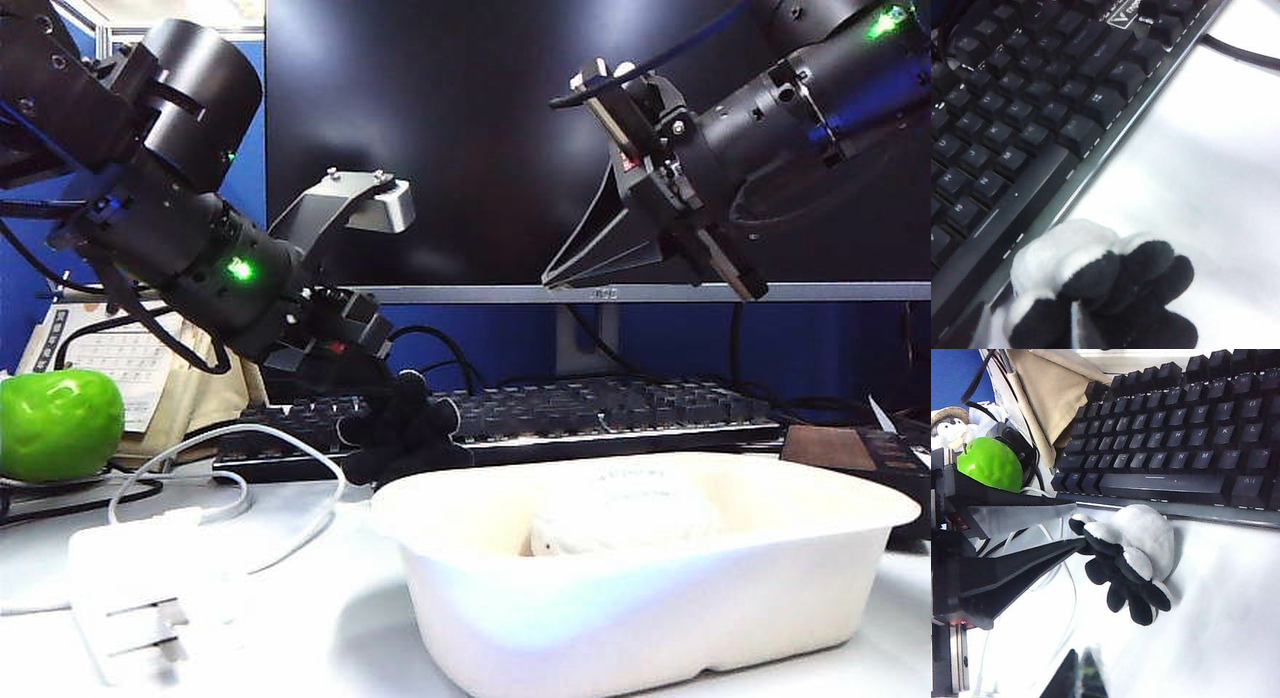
(1) For the next grasp on the octopus at (1100, 291), shift left or shift right? Tell me briefly.
Solution: Relative to the gripper, the octopus at (1100, 291) is on the right.
